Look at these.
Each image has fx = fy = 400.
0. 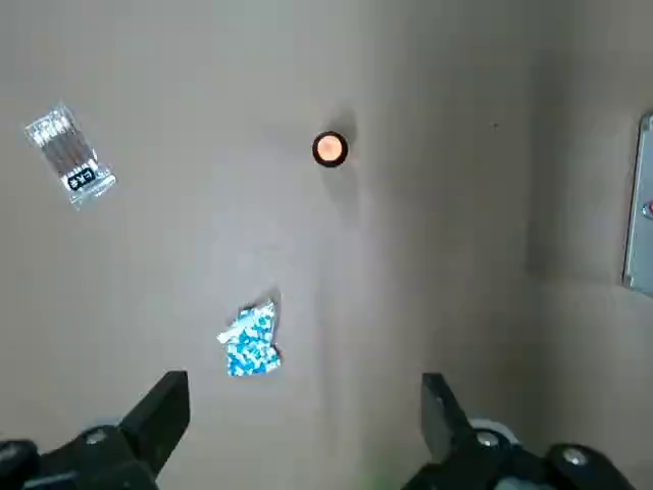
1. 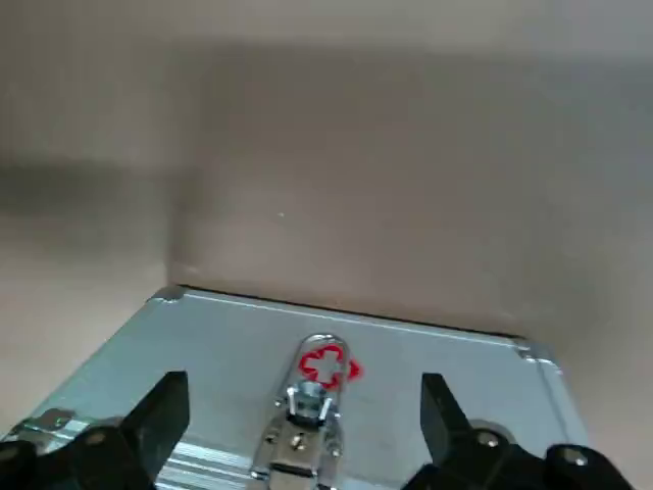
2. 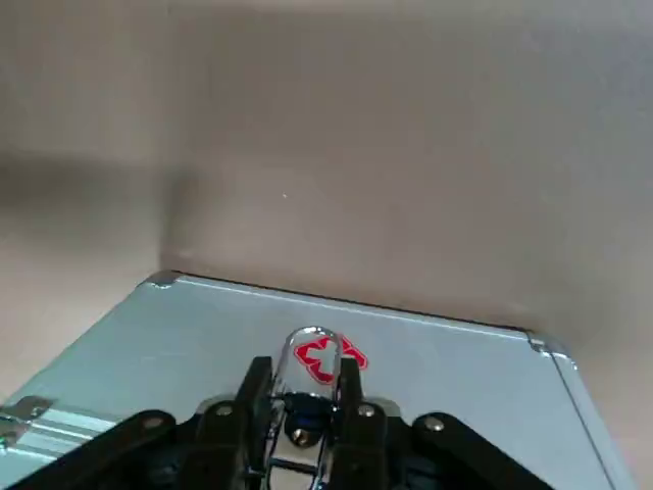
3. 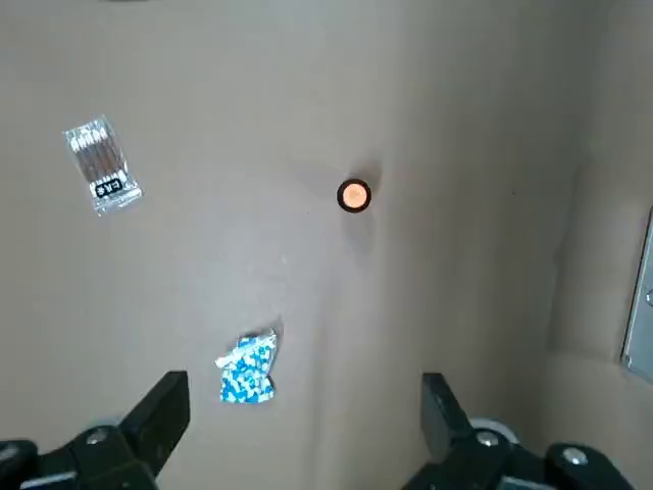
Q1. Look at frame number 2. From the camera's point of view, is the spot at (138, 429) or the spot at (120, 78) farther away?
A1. the spot at (120, 78)

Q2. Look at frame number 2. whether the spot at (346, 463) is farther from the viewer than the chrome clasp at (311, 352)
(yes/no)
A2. no

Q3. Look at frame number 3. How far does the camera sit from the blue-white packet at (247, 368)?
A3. 60.7 cm

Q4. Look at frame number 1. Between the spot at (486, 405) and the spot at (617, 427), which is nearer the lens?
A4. the spot at (486, 405)

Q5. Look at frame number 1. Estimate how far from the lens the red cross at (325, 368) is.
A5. 19.5 cm

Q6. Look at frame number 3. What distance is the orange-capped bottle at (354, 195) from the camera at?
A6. 49.2 cm

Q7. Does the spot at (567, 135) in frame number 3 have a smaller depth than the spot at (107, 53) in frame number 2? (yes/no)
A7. no

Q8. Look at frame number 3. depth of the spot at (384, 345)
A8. 61.1 cm

